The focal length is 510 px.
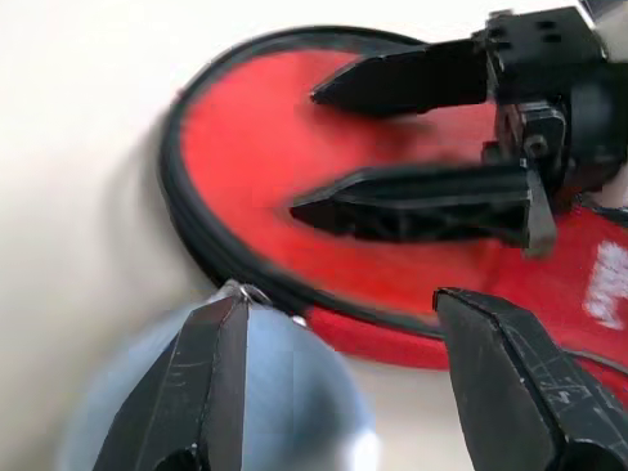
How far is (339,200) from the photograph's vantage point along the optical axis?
16.6 cm

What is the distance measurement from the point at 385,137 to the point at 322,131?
2.8cm

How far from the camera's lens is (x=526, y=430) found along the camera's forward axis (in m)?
0.067

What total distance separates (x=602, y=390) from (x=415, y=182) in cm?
10.4

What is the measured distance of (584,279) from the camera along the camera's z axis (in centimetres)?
18.0

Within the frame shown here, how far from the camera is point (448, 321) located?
10.3cm

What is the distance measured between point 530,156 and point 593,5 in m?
0.044

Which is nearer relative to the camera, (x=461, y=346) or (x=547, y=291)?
(x=461, y=346)

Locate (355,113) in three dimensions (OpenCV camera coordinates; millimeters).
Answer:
(18, -54, 225)

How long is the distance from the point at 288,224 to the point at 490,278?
0.074 m

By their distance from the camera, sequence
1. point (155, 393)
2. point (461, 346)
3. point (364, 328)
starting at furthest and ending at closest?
point (364, 328), point (461, 346), point (155, 393)

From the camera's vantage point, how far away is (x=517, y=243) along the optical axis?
0.170 meters

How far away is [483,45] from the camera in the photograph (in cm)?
18.9

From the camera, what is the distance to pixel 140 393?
0.068 metres

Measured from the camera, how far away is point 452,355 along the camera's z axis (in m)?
0.099

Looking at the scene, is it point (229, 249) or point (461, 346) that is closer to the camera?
point (461, 346)

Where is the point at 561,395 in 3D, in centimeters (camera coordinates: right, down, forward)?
(3.3, 2.1, 6.6)

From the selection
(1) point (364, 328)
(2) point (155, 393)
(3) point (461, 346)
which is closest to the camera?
(2) point (155, 393)

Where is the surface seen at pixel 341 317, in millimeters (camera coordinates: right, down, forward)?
(9, 26, 162)

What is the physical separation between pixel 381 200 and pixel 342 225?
0.019 metres

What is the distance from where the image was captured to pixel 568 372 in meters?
0.070

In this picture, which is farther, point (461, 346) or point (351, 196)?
point (351, 196)

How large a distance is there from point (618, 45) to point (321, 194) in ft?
0.323
